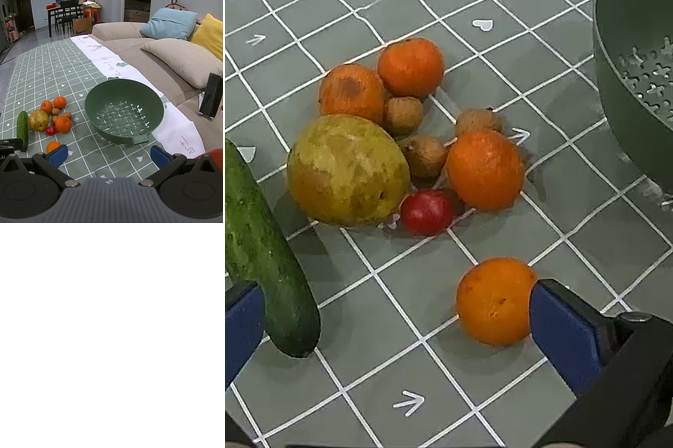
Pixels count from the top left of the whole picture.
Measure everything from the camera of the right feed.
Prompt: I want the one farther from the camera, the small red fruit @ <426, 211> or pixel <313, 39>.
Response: pixel <313, 39>

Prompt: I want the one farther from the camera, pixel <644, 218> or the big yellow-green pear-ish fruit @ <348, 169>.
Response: pixel <644, 218>

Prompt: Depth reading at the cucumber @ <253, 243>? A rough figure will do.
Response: 29 centimetres

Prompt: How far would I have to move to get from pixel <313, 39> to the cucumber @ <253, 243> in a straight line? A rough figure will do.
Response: 19 centimetres

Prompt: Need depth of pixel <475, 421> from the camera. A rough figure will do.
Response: 28 centimetres

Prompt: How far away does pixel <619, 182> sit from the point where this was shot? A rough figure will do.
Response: 35 centimetres

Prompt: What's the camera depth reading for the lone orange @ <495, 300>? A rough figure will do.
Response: 28 centimetres

